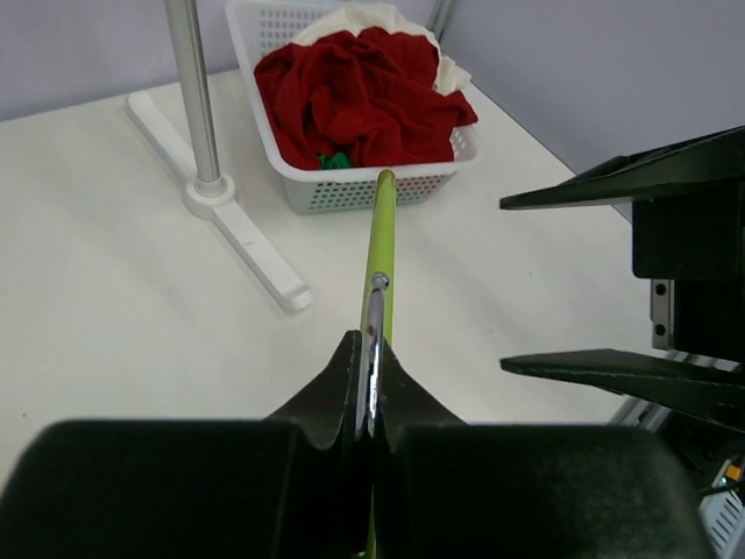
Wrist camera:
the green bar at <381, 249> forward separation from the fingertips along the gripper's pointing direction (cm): 5.9
